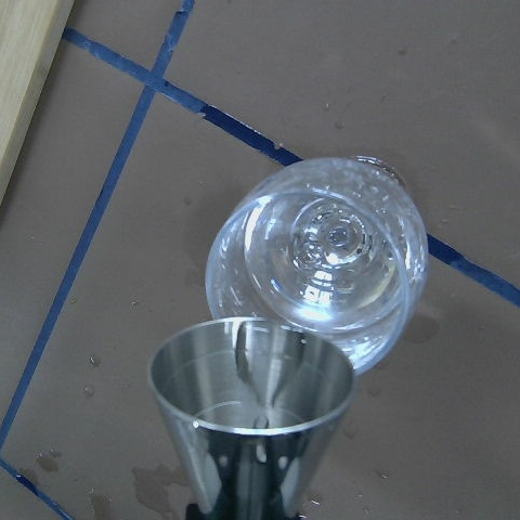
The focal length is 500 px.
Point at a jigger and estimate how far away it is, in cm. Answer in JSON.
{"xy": [254, 392], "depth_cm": 21.2}
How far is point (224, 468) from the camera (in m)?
0.169
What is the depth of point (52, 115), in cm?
40.0
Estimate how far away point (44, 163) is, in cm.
41.2
